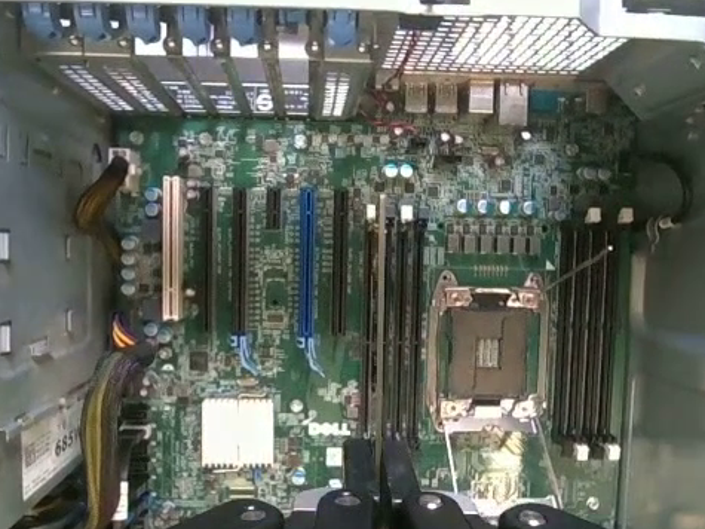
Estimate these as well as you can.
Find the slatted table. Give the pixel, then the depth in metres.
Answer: I don't see the slatted table anywhere in the frame.
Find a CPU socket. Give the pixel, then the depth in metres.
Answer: (x=489, y=349), 0.377 meters
